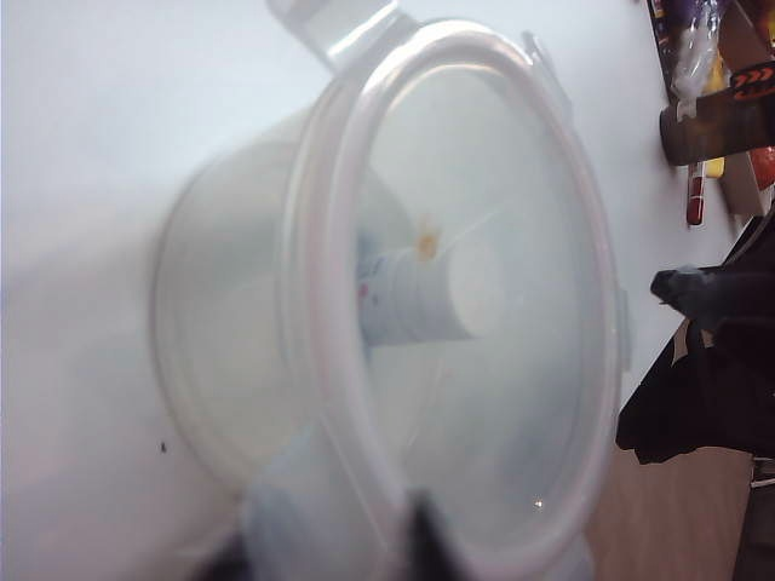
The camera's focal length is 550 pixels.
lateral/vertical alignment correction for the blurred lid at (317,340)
left: 6 millimeters, up: 20 millimeters

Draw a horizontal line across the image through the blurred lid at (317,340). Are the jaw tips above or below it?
below

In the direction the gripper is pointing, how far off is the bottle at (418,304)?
84 millimeters

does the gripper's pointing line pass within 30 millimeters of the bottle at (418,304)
yep

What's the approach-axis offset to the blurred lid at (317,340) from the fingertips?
23 millimeters

